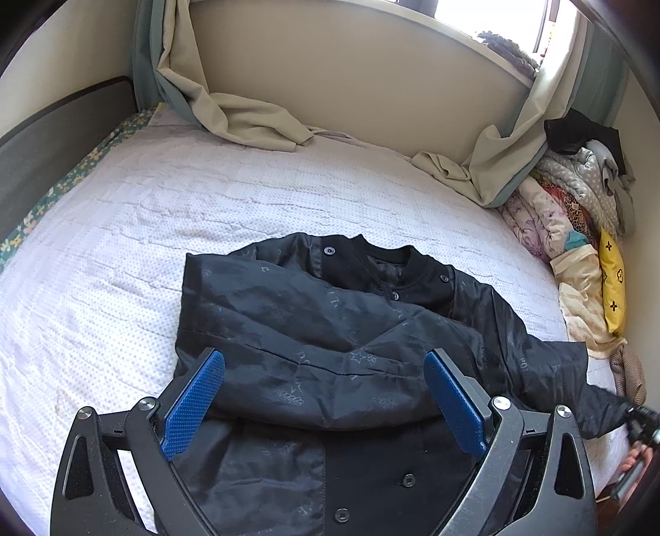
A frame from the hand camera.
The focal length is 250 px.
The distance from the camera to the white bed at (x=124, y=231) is 33.8 cm.
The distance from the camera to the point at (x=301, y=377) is 22.0 cm.
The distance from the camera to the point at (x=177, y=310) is 28.5 cm.
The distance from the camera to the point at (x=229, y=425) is 18.5 cm.
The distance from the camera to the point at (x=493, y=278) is 44.5 cm.
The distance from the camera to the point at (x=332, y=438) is 20.8 cm.
